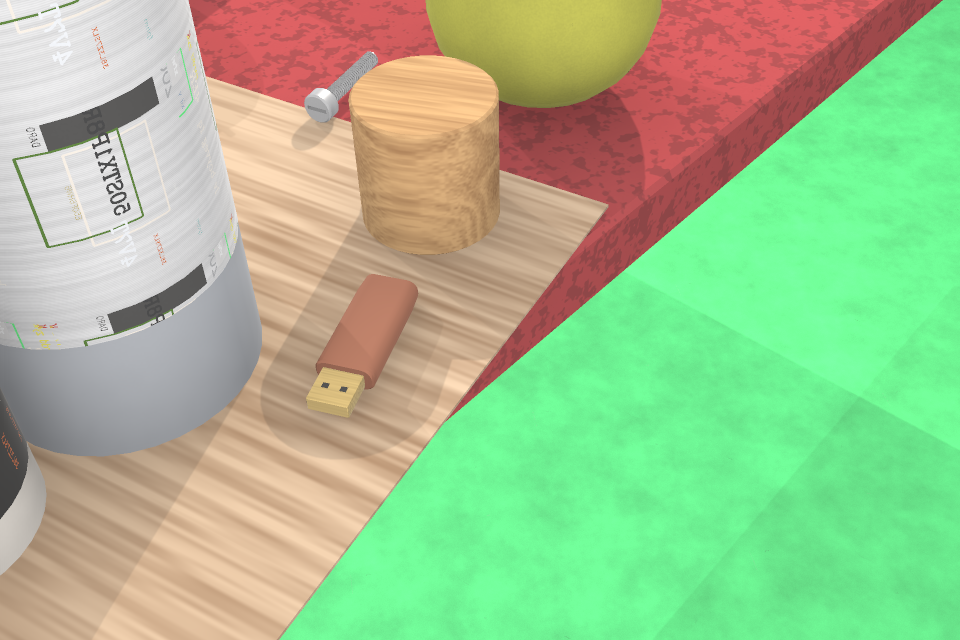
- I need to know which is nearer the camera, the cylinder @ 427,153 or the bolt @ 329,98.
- the cylinder
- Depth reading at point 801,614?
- approx. 1.119 m
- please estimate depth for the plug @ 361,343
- approx. 0.298 m
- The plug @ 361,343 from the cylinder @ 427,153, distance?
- approx. 0.058 m
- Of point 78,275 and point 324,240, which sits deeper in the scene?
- point 324,240
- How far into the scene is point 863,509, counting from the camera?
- approx. 1.211 m
